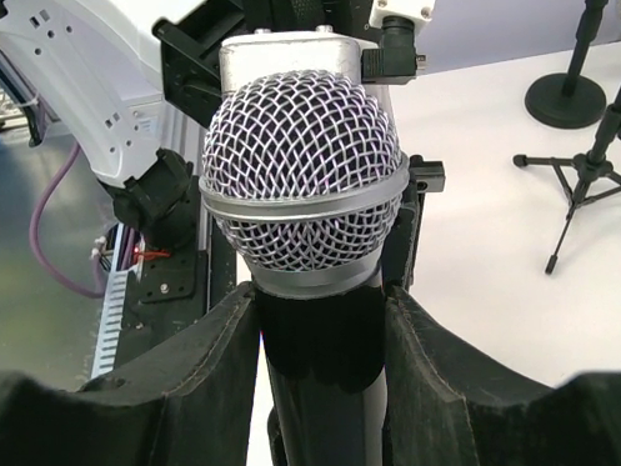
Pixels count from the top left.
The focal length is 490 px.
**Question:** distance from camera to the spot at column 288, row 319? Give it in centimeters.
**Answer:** 12.8cm

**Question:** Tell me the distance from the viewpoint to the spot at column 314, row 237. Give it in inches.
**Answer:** 4.3in

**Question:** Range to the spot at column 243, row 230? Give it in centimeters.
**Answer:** 11.4cm

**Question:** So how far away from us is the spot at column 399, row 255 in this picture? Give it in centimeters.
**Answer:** 19.7cm

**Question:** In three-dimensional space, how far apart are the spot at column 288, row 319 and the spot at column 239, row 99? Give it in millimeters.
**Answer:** 56mm

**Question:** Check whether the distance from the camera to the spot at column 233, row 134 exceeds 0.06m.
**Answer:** yep

